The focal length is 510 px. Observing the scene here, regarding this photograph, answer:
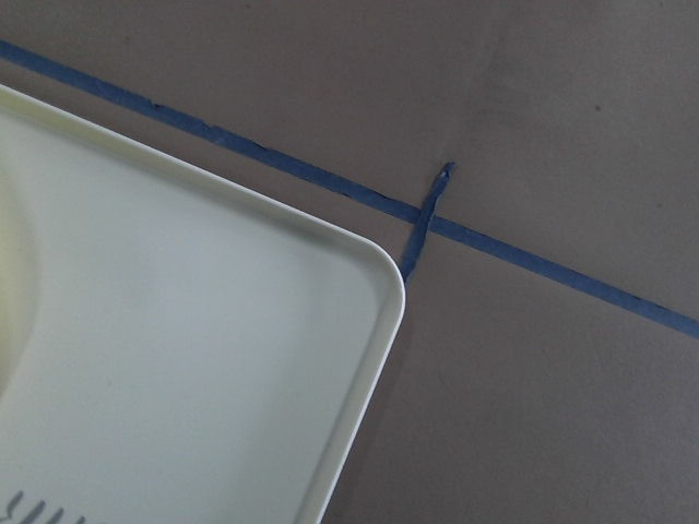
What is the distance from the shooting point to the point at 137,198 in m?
0.273

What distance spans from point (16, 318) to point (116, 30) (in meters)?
0.168

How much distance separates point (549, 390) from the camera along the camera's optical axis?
11.37 inches

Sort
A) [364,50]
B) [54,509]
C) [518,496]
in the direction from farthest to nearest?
[364,50] → [518,496] → [54,509]

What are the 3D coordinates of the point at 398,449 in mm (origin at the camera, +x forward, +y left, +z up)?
(274, -26, -99)

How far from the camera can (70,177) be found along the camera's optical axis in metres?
0.271

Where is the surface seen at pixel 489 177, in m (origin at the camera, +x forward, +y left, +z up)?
(0.303, -0.083, 0.052)

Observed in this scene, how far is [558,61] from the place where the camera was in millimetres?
320

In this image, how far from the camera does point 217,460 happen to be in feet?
0.850

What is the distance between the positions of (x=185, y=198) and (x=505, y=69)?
0.208m

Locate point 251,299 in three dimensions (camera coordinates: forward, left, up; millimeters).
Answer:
(273, 53, -19)

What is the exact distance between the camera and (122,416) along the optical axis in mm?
257

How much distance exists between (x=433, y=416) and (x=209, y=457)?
0.120 m

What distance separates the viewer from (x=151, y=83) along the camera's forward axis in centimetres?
28.6

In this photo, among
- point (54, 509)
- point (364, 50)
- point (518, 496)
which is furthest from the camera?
point (364, 50)

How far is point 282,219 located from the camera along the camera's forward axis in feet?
0.915

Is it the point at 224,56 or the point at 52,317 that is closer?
the point at 52,317

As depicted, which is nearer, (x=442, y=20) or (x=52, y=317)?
(x=52, y=317)

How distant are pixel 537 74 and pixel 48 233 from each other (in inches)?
11.72

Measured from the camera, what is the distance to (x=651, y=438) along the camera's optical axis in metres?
0.292

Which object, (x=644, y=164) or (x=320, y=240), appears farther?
(x=644, y=164)

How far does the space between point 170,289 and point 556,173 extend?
234 millimetres

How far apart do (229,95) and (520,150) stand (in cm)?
17.5
